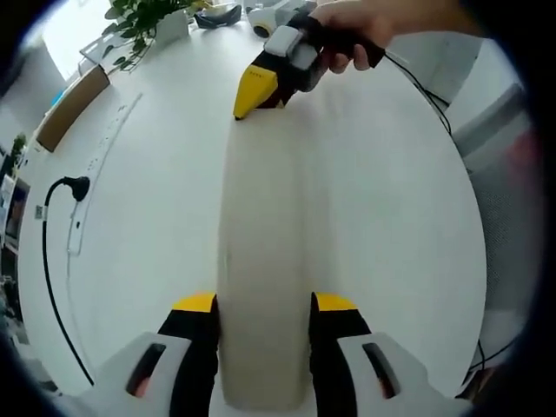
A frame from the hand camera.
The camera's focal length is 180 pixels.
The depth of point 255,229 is 11 cm.
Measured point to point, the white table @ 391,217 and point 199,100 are 26 cm apart.
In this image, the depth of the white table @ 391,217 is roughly 14 cm.
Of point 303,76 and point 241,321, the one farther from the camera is point 303,76.
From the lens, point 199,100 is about 20 cm away.
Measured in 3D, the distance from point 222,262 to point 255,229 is 3 cm.
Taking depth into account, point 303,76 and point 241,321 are 19 cm apart.
